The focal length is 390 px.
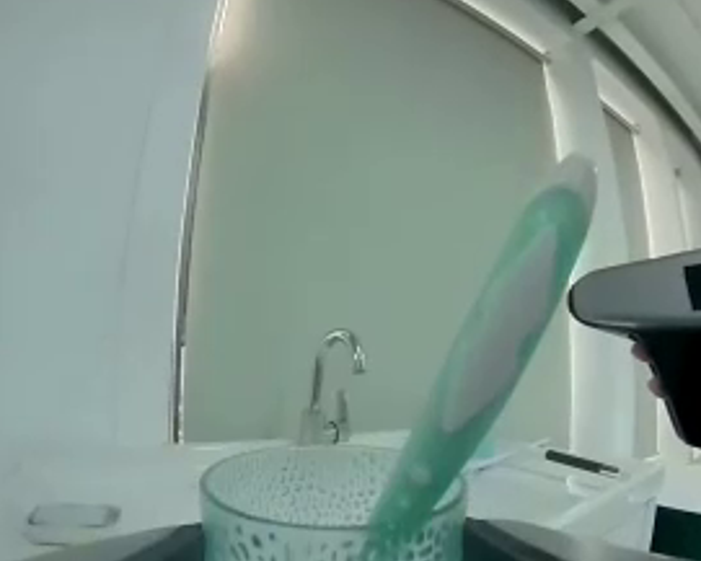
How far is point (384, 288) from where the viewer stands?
109.0 cm

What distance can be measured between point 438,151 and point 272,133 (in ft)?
1.91

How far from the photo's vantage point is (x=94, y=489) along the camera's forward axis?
0.45 m

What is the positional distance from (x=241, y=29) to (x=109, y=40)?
17.37 inches

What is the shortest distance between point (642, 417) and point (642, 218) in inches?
47.87

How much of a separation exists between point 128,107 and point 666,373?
0.89 metres

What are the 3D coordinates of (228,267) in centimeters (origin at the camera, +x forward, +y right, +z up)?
(89.3, -28.4, 3.3)

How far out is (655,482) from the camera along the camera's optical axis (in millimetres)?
536

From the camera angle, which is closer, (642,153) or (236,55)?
(236,55)

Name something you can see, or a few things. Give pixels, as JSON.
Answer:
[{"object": "toothbrush", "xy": [503, 321]}]

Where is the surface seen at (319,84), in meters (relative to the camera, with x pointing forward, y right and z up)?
(1.118, -0.091, 0.590)

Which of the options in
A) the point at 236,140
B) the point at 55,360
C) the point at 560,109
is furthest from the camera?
the point at 560,109

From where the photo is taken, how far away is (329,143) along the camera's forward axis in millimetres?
1096

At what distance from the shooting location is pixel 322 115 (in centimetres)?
110.0

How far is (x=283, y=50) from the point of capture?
1.08 metres

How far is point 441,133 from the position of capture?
4.354 feet

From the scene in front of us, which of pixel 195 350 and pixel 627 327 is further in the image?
pixel 195 350

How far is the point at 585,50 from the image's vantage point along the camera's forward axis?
1795 mm
